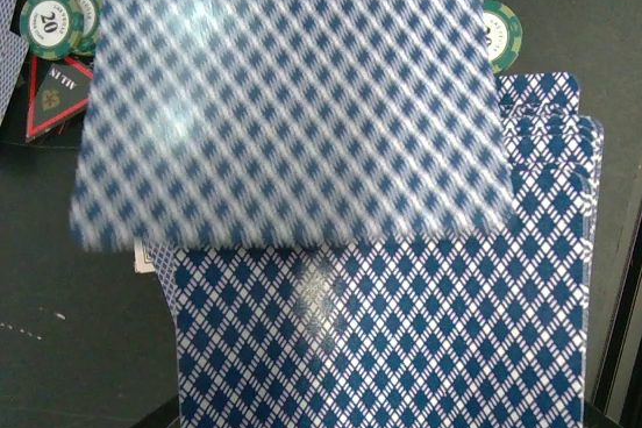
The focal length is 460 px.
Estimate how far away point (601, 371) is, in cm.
25.1
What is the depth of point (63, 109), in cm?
26.5
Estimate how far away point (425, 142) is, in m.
0.063
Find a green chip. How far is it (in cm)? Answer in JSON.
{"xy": [503, 22], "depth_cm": 23.5}
